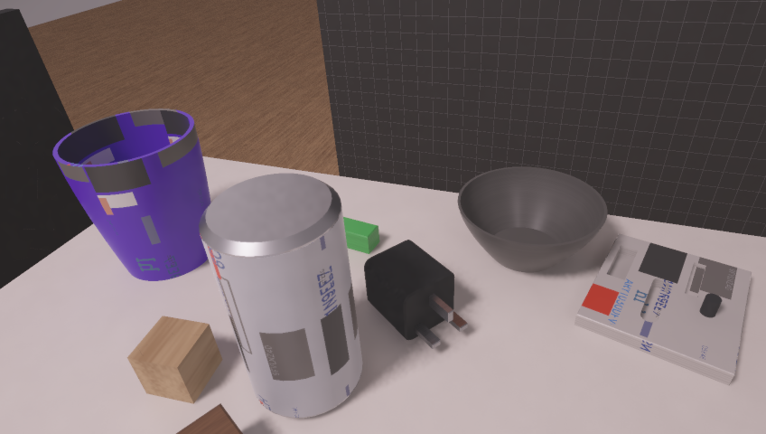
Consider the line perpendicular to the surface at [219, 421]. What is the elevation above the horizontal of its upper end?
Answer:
90°
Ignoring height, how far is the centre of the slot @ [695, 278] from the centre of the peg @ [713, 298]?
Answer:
1.2 inches
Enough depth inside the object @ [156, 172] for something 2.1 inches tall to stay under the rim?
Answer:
Yep
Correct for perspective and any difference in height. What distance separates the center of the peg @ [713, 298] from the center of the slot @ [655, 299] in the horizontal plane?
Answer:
1.1 inches
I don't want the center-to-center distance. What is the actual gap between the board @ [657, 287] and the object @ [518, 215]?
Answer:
0.8 inches
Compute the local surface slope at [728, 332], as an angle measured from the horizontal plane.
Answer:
0°
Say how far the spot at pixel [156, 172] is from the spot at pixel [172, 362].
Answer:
5.0 inches
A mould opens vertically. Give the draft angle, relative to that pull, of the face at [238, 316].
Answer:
0°
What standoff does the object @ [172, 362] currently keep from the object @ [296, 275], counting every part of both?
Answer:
1.0 inches
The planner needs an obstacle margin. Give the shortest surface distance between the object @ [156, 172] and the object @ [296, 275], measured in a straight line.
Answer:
4.0 inches
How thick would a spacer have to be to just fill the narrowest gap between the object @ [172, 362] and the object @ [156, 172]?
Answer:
2.8 inches
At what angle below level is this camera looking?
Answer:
35°
